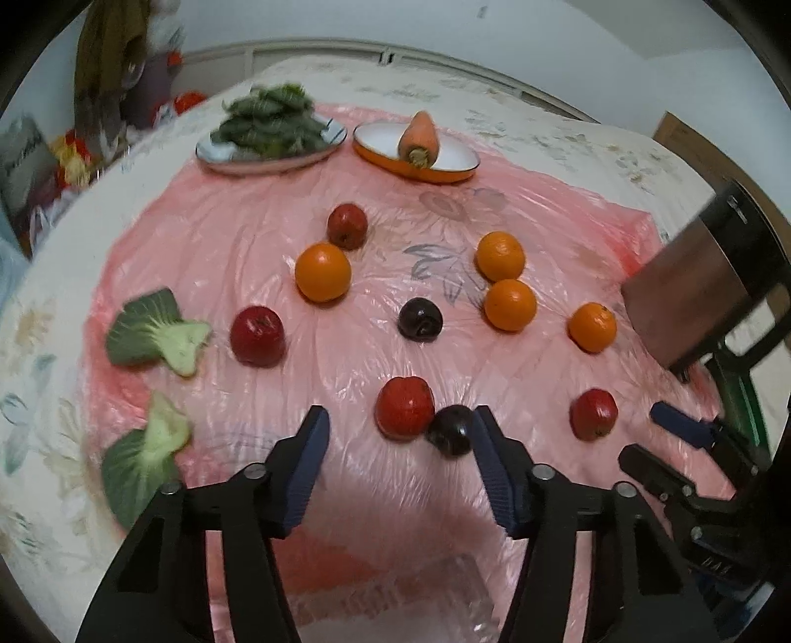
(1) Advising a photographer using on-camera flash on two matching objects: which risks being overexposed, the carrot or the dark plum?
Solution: The dark plum.
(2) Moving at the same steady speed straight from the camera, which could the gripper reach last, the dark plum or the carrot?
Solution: The carrot.
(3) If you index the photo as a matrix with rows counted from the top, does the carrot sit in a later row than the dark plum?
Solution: No.
